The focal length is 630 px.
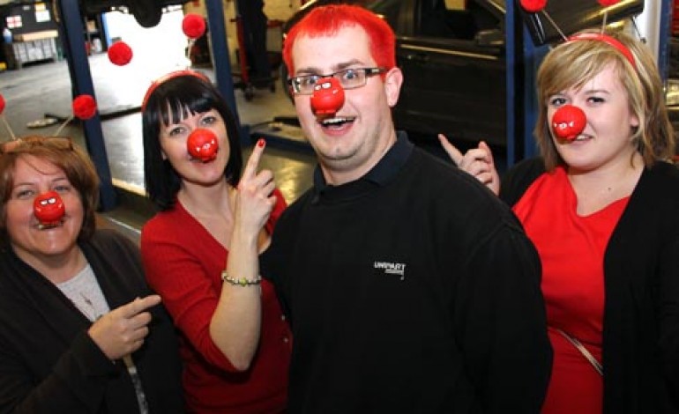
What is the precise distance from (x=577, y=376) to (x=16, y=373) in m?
1.35

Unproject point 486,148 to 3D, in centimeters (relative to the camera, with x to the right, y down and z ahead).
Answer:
(41, -16, 174)

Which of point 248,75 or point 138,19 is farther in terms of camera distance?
point 248,75

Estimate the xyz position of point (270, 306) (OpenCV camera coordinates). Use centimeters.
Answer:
(-19, 28, 174)

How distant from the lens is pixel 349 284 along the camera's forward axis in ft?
4.28

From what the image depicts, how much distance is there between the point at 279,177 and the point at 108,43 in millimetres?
12076

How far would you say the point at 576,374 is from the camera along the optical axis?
1516 millimetres

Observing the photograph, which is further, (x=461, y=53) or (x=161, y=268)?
(x=461, y=53)

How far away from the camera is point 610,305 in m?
1.40

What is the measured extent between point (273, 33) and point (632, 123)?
10269mm

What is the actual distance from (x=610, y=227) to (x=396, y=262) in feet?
1.85

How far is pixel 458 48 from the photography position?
183 inches

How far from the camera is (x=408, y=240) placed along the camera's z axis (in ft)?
4.07

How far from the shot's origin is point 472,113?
474cm

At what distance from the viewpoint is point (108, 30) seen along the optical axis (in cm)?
1541

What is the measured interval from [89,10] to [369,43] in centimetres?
468

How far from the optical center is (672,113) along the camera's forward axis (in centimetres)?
338

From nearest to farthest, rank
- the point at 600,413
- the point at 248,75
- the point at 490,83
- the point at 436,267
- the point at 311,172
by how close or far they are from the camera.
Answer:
the point at 436,267 → the point at 600,413 → the point at 490,83 → the point at 311,172 → the point at 248,75

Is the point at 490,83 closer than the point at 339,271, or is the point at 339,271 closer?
the point at 339,271

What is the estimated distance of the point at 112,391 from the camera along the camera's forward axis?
168 cm

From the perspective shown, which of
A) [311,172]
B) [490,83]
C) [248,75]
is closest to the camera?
[490,83]

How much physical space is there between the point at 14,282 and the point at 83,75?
3.90m

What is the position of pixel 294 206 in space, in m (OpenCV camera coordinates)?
(-0.11, 0.00, 1.53)
